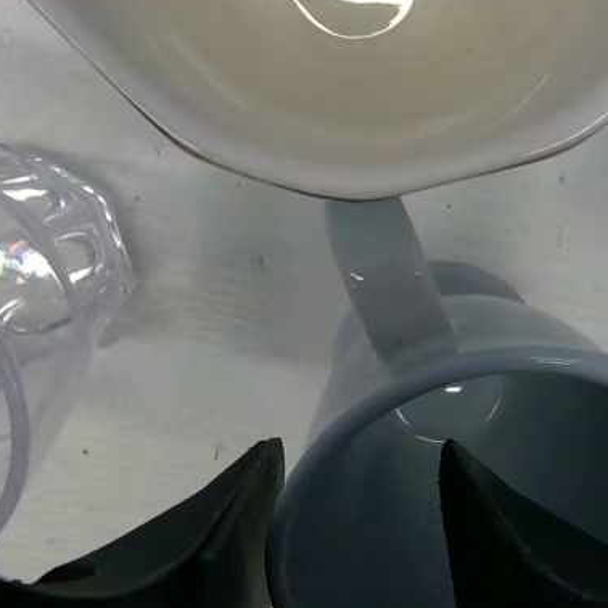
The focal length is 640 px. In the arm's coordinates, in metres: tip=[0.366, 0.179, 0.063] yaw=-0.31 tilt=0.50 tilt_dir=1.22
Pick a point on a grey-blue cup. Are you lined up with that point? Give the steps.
Grey-blue cup: pixel (587, 433)
Spot straight below the gripper: (355, 349)
Gap right in the picture ~ 0.055 m
Gap up in the picture ~ -0.002 m
Picture right, in the arm's axes = (cos(yaw), sin(yaw)) = (cos(-0.31), sin(-0.31)) = (0.952, -0.305)
Picture up, in the arm's axes = (-sin(yaw), cos(yaw)) = (0.305, 0.952)
Move = gap right * picture right + gap up * picture up = 0.055 * (0.952, -0.305) + (-0.002) * (0.305, 0.952) = (0.052, -0.019) m
New position = tip + move = (0.366, 0.179) + (0.052, -0.019) = (0.418, 0.160) m
Length of the move = sqrt(0.052**2 + (-0.019)**2) = 0.055 m
Lined up (within 0.02 m)? 0.055 >= 0.02, so no
